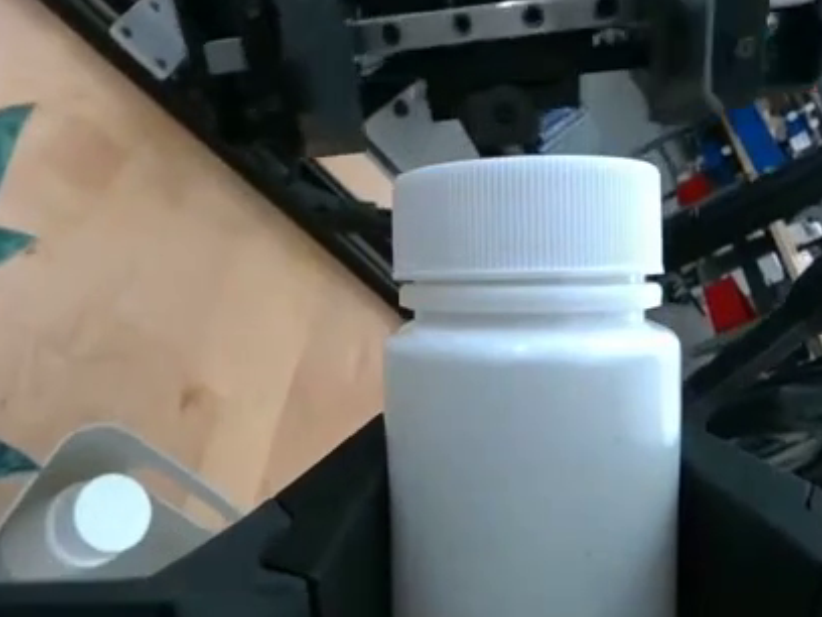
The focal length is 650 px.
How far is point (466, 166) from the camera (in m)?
0.079
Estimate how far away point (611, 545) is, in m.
0.077
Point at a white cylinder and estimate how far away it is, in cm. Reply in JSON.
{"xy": [69, 533], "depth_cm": 28.8}
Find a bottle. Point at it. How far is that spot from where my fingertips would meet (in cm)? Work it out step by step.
Where the fingertips would meet: pixel (513, 431), depth ≈ 11.0 cm
Bottle: pixel (530, 361), depth ≈ 7.5 cm
Forward = object depth − fingertip depth = 7.5 − 11.0 = -3.5 cm
Right of the fingertips ≈ -0.1 cm
Down from the fingertips ≈ -1.4 cm
Straight-line distance = √(forward² + right² + down²) = √((-3.5)² + (-0.1)² + (-1.4)²) = 3.8 cm
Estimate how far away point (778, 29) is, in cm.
18.6
